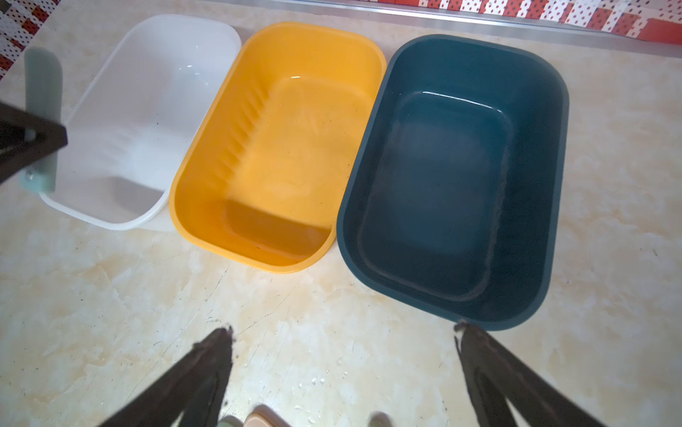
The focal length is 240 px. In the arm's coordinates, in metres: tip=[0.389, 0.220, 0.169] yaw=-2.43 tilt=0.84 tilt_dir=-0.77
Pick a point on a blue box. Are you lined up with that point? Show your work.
Blue box: at (539, 122)
Going straight down, the gripper lands at: (356, 325)
Error right in the picture ≈ 0.187 m
Error up in the picture ≈ 0.180 m
Picture right, in the arm's axes = (cos(yaw), sin(yaw)) = (cos(-2.43), sin(-2.43)) = (-0.757, -0.653)
Picture up, in the arm's axes = (-sin(yaw), cos(yaw)) = (0.653, -0.757)
Move = error right × picture right + error up × picture up = 0.187 × (-0.757, -0.653) + 0.180 × (0.653, -0.757) = (-0.024, -0.258) m
Goal = tip + move = (0.389, 0.220) + (-0.024, -0.258) = (0.365, -0.038) m
Length of the move = √((-0.024)² + (-0.258)²) = 0.259 m
Lined up (within 0.02 m)? 0.259 ≥ 0.02, so no
